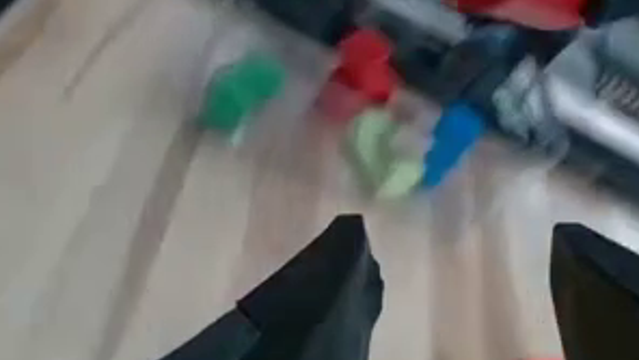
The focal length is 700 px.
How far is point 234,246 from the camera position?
0.42 m

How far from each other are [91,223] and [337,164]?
19.1cm

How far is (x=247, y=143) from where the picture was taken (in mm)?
490

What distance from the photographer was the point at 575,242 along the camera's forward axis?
3.67 inches

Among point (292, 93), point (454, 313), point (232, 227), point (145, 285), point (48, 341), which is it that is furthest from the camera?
point (292, 93)

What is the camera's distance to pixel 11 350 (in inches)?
12.92

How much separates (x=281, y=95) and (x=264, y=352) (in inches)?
18.95

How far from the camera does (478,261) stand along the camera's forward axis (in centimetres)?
52.8

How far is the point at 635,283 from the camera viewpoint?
7.8 cm

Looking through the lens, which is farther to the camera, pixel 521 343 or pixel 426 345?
pixel 521 343

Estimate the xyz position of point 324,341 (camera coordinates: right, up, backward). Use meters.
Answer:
(0.001, -0.016, -0.072)

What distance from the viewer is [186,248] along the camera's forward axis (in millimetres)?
408

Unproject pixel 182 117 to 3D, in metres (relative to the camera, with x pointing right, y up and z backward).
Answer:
(-0.089, 0.042, -0.477)

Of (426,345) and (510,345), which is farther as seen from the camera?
(510,345)

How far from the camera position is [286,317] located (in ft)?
0.24

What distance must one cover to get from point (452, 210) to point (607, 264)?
1.558 ft

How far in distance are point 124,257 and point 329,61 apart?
0.28 m

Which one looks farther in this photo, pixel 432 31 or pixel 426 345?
pixel 432 31

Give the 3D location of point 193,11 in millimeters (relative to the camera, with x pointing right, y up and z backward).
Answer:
(-97, 133, -561)

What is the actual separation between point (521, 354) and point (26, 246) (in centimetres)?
31.8

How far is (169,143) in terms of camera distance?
17.89 inches

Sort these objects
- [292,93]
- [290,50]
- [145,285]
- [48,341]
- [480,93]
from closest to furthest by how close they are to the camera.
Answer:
[48,341] < [145,285] < [292,93] < [290,50] < [480,93]
